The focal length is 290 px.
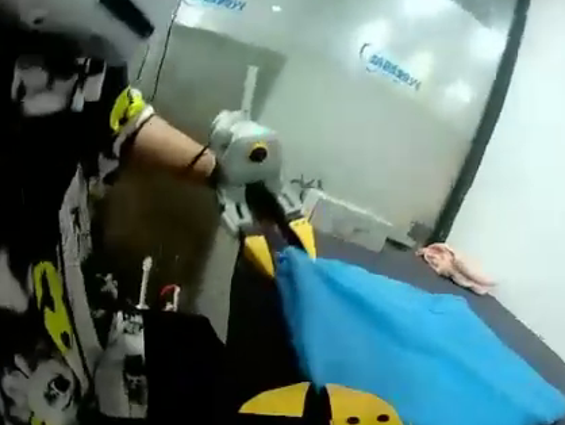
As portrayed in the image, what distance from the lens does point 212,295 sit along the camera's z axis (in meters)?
1.05

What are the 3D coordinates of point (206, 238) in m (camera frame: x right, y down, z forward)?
(-0.273, 0.088, 0.991)

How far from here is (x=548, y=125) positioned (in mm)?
572

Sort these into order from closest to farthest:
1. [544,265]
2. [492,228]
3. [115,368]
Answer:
1. [115,368]
2. [544,265]
3. [492,228]

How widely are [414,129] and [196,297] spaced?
39.79 inches

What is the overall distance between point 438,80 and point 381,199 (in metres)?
0.50

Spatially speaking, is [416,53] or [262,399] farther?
[416,53]

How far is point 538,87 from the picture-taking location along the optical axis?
628mm

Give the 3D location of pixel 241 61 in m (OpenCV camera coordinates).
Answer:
(-0.145, -0.488, 0.827)

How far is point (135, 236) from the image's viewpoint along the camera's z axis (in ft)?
3.15

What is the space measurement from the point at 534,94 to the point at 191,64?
1169 mm

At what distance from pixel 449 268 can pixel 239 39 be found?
0.91 m

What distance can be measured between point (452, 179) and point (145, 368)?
1.09 metres

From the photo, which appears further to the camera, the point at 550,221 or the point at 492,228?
the point at 492,228

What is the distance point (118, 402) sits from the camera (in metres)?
0.23

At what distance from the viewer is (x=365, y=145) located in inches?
35.74

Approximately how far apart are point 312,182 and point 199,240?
1.458 feet

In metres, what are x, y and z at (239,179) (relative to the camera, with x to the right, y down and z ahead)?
(-0.052, -0.041, 0.345)

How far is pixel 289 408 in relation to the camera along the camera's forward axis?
8.0 centimetres

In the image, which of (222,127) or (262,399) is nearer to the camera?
(262,399)

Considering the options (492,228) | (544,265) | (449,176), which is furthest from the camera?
(449,176)

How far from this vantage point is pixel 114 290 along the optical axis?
34.3 cm

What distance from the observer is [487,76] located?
82.8cm
